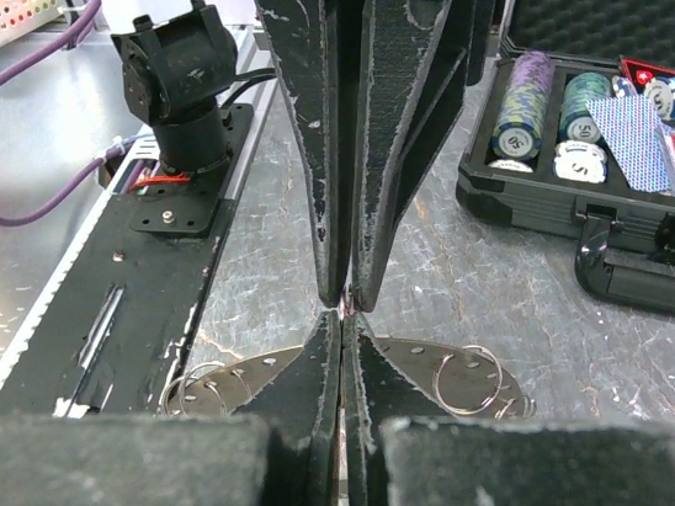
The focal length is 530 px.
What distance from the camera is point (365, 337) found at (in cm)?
12.0

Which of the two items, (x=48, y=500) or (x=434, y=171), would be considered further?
(x=434, y=171)

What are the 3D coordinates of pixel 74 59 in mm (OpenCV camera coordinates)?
(-339, -250, 694)

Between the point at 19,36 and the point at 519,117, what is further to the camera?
the point at 19,36

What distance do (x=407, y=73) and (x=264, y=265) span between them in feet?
1.06

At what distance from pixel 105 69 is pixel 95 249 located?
0.33m

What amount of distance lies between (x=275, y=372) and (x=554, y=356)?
0.19m

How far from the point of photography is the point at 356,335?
12.1 cm

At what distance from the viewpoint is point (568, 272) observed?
0.41 m

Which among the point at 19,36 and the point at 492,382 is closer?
the point at 492,382

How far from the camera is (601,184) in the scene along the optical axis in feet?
1.29

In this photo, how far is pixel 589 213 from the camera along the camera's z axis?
378 mm

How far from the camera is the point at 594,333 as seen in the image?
367 millimetres

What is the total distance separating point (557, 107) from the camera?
1.523ft

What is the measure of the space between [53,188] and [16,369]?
20.6 centimetres

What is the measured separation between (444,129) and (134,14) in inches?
12.04

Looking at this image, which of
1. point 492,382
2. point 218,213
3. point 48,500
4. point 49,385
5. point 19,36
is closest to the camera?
point 48,500

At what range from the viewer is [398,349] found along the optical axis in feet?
1.19

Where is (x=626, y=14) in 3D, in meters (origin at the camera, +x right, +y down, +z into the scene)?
(0.284, -0.235, 0.516)

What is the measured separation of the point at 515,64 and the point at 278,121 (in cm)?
24.4

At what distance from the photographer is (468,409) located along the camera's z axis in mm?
324

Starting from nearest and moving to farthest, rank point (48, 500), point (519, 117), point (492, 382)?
point (48, 500), point (492, 382), point (519, 117)

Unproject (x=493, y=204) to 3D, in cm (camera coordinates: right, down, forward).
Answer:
(12.2, -3.7, 41.5)
